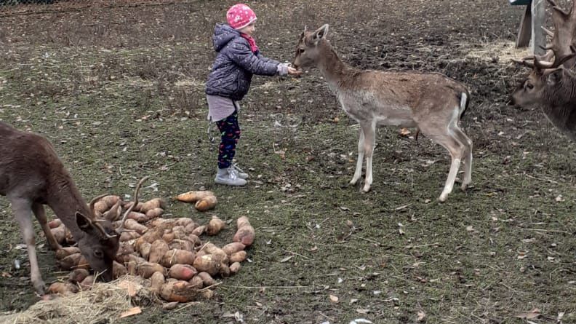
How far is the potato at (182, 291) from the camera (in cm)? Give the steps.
Edge pixels: (159, 290), (200, 292)
True span ≈ 26.3 cm
Span in pixels = √((200 - 159)² + (292 - 290)²) = 41 px
Focal length ≈ 810 px
Depth = focal length × true span / span in pixels = 810 × 26.3 / 41 = 519.6 cm
